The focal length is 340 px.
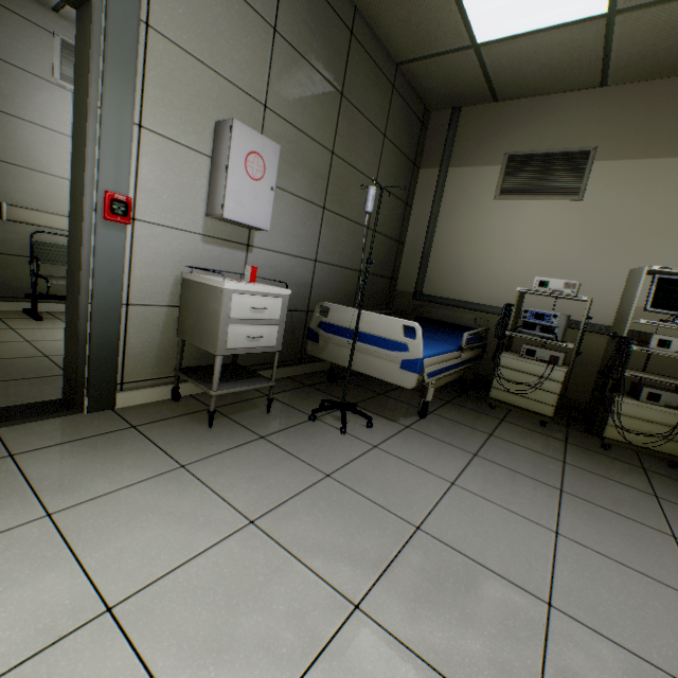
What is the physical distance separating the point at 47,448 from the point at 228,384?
0.89m

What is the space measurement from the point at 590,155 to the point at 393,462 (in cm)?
372

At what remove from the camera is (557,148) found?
361 centimetres

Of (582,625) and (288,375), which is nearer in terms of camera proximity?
(582,625)

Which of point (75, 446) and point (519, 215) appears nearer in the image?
point (75, 446)

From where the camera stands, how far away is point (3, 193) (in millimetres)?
3705

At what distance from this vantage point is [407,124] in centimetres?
398

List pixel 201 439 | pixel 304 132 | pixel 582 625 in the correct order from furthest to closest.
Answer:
pixel 304 132 > pixel 201 439 > pixel 582 625

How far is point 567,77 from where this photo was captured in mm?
3314

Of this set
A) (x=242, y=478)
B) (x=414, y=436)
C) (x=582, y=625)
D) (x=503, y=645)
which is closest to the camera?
(x=503, y=645)

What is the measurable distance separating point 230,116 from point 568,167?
341cm

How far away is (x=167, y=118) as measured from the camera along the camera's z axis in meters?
1.94

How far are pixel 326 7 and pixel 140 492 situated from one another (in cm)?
353

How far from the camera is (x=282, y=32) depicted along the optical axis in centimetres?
239

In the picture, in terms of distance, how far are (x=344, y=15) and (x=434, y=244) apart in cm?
247

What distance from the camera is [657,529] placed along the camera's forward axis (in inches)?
70.3

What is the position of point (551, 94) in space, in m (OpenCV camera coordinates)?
(2.27, -2.61, 3.62)

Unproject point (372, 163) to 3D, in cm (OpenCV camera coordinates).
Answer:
(36, -187, 361)

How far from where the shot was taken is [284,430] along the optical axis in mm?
2158

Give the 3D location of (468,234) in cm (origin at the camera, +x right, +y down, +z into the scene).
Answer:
(159, -128, 416)

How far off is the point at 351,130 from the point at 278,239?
1.37 m

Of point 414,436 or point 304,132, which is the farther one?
point 304,132

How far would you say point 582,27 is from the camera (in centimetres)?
271
